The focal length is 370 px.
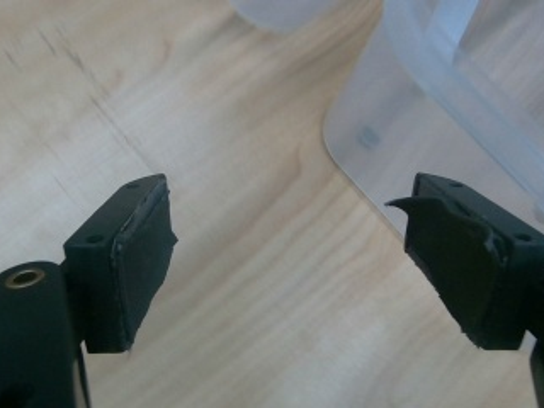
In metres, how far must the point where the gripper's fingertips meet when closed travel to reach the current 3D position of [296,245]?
0.083

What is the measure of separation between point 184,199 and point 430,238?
12.9cm

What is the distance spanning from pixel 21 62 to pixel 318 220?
18.3cm

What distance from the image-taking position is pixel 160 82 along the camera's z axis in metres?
0.206

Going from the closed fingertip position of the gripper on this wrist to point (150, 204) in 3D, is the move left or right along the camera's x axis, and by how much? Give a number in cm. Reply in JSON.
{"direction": "left", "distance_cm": 3.8}

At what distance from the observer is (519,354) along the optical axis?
19.9cm

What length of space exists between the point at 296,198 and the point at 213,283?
0.063 meters

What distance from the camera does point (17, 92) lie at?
0.192m

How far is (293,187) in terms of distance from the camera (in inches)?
7.97

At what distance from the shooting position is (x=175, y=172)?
195mm

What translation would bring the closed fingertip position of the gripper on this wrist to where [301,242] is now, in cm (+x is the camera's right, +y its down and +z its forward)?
(0.9, 1.3, 8.2)

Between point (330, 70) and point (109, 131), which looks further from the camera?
point (330, 70)

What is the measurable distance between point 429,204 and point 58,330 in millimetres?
87

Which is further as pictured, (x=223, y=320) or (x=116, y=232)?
(x=223, y=320)

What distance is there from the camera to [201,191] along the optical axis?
19.4cm

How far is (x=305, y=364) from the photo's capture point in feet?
0.594

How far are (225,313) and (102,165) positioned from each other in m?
0.099

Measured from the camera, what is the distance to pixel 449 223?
8.9cm

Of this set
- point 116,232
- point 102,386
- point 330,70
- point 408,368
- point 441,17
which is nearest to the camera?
point 116,232

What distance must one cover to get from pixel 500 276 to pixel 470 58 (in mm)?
70

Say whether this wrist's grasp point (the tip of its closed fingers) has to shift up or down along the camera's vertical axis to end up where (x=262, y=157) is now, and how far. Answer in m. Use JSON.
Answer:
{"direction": "up", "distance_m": 0.033}

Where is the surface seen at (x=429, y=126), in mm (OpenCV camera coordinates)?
(80, -40, 191)

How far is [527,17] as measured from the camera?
261 mm

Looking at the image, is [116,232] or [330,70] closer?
[116,232]

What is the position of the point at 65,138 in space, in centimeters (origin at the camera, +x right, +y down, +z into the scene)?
(-10.8, -3.4, 19.0)

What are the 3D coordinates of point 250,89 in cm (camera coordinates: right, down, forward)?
(-1.2, -6.6, 21.4)

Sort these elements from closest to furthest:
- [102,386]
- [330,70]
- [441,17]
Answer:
[441,17] → [102,386] → [330,70]
